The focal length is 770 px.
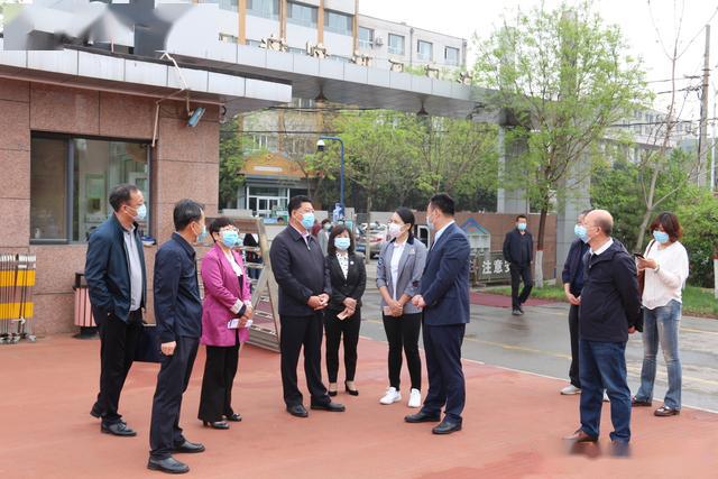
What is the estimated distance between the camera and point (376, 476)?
542 centimetres

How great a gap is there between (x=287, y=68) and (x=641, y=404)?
33.8 feet

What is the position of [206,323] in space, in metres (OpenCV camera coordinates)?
(-1.30, 0.72, 6.54)

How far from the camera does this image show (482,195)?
47062 mm

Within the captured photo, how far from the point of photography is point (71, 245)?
1105 centimetres

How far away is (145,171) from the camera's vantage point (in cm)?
1170

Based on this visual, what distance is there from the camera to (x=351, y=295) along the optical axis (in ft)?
26.0

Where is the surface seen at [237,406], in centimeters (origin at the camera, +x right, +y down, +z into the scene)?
(-117, 161, 738)

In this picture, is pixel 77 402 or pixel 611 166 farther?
pixel 611 166

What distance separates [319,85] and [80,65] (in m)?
7.39

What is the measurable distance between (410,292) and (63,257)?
19.0 feet

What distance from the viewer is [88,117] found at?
1095 centimetres

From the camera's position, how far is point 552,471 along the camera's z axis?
562 centimetres

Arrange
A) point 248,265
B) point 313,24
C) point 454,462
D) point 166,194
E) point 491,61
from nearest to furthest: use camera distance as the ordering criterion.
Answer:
1. point 454,462
2. point 248,265
3. point 166,194
4. point 491,61
5. point 313,24

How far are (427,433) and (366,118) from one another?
3126cm

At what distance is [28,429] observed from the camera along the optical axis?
636 centimetres

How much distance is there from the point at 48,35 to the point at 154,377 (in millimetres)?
4805

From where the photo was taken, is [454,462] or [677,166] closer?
[454,462]

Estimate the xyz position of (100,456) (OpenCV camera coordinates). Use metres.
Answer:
(-1.93, 1.62, 5.72)

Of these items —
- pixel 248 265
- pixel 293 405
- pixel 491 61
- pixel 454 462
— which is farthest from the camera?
pixel 491 61

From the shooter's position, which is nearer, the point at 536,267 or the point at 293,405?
the point at 293,405

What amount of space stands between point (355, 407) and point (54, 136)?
20.7ft

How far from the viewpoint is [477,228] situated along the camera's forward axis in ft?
69.4
